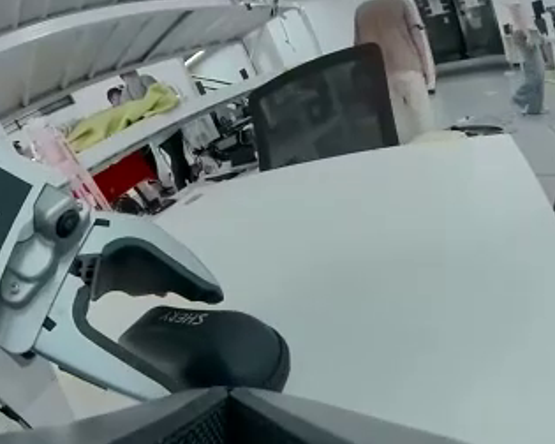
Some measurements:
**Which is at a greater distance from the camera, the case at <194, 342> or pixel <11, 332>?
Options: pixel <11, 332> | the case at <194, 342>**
the case at <194, 342>

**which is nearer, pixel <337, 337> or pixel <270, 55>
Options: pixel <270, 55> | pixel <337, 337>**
pixel <337, 337>

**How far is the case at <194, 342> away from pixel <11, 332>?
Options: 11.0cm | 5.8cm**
11.0cm

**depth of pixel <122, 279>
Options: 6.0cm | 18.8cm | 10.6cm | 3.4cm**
18.8cm

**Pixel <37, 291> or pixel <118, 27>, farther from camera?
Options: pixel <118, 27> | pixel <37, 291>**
pixel <118, 27>

